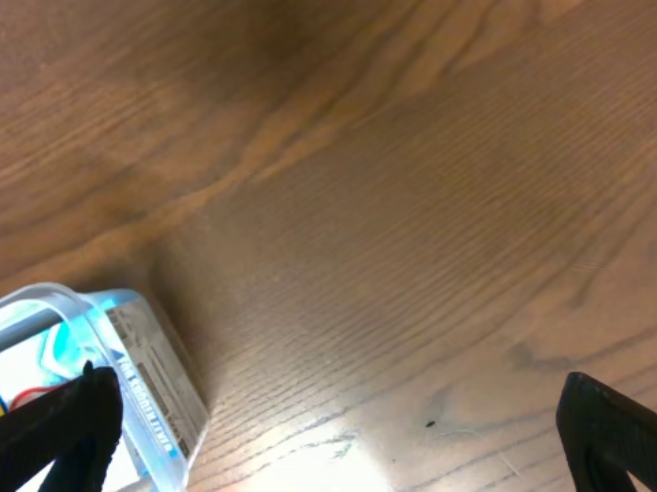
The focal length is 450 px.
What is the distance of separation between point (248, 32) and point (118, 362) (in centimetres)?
21.7

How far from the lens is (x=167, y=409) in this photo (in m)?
0.229

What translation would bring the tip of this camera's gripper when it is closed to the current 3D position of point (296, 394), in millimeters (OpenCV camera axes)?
(-23, 64, 200)

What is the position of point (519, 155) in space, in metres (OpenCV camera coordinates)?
(0.128, -0.061, 0.294)

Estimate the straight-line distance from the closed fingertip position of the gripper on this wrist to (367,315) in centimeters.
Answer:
20.1

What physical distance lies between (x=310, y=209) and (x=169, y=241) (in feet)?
0.309

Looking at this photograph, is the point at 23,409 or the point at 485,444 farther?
the point at 485,444

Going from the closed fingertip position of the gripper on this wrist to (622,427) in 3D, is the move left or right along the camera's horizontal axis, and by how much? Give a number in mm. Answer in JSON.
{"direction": "right", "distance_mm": 48}

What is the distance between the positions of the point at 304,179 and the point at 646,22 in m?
0.256

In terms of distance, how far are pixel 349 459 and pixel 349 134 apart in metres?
0.217

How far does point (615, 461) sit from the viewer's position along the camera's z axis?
78mm

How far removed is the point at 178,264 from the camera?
29.2 centimetres

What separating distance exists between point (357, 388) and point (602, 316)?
17.3 cm

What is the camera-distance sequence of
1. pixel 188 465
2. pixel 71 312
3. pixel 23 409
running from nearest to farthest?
pixel 23 409 → pixel 71 312 → pixel 188 465

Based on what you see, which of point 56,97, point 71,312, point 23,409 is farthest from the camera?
point 56,97

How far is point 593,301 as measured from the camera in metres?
0.296

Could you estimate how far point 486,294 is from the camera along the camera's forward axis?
295 mm

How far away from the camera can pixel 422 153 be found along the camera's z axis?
0.961ft

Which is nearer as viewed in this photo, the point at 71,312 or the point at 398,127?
the point at 71,312

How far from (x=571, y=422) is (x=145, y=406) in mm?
186

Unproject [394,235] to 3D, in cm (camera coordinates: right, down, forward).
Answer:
(4.4, -0.7, 29.4)

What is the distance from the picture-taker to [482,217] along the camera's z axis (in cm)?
29.4

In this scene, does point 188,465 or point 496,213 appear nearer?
point 188,465

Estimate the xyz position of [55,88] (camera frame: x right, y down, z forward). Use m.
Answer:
(-0.177, -0.103, 0.290)

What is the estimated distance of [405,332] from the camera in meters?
0.295

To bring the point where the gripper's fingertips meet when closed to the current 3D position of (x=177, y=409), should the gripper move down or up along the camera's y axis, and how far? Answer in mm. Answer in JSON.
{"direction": "down", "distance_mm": 55}

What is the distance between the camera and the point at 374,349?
295 millimetres
